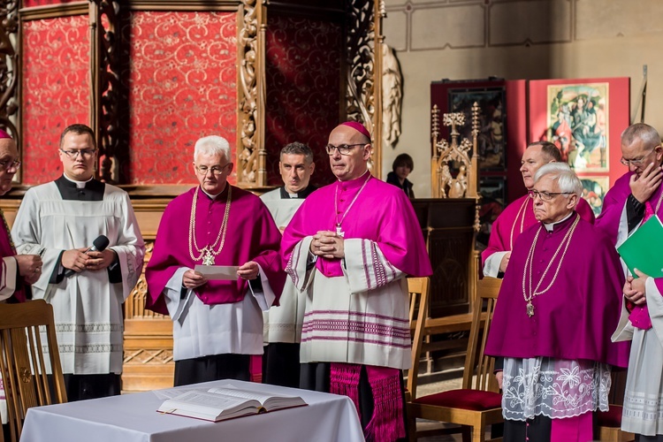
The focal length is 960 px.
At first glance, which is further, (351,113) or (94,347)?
(351,113)

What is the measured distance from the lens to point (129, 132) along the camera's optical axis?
693 centimetres

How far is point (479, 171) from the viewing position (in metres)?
12.5

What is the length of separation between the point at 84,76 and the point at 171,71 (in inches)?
24.2

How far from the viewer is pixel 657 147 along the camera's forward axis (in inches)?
163

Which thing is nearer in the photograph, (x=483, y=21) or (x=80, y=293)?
(x=80, y=293)

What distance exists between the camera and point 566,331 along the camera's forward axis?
3.91m

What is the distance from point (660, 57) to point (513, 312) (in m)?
9.23

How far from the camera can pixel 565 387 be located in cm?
390

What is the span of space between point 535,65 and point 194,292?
9701 millimetres

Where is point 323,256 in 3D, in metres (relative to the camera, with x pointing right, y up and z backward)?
(-0.04, -0.16, -4.39)

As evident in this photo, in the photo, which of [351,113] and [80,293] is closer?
[80,293]

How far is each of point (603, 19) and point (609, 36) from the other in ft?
0.82

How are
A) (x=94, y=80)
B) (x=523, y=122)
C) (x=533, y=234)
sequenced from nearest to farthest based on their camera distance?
(x=533, y=234), (x=94, y=80), (x=523, y=122)

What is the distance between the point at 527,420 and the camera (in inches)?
156

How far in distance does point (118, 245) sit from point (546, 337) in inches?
90.4

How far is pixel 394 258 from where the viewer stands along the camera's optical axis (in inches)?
168

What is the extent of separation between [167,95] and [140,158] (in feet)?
1.62

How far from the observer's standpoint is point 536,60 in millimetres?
13250

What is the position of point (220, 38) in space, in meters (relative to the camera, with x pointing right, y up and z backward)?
(-0.80, 1.32, -6.93)

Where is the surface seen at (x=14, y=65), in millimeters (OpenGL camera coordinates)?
(-2324, 1138, -7043)

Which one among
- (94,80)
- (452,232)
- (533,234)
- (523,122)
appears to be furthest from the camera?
(523,122)

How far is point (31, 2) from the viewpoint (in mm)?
7039
